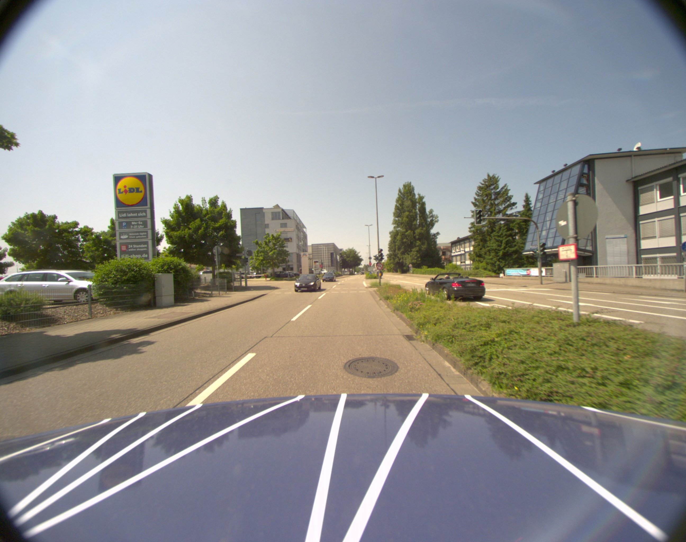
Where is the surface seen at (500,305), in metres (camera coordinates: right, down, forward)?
(6.97, 1.39, 10.77)

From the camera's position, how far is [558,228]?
334cm

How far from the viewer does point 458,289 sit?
1094 cm

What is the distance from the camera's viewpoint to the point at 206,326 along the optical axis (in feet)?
25.8

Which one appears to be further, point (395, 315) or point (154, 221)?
point (154, 221)

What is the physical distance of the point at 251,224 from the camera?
6891cm

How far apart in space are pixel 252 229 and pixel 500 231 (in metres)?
59.9

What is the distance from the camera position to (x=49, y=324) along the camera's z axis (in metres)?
7.22

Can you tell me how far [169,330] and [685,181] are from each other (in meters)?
40.6

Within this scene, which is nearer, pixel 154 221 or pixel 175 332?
pixel 175 332

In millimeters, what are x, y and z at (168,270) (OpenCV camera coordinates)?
(-8698, -133, 11900)

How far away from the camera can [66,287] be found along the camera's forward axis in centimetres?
993

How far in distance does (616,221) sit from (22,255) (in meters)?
62.9

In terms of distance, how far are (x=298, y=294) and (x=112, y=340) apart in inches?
450

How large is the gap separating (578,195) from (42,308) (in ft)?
140

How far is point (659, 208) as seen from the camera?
76.6ft

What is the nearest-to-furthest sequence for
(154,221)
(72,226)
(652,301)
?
(652,301), (154,221), (72,226)

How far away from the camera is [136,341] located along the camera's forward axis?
20.3ft

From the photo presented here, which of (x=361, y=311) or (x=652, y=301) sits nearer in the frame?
(x=361, y=311)

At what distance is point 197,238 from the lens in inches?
763

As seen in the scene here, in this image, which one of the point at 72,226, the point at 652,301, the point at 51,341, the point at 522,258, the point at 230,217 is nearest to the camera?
the point at 51,341

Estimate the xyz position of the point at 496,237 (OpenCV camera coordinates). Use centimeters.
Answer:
(2292, -542, 3634)

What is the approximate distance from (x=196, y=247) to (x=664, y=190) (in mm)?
46531
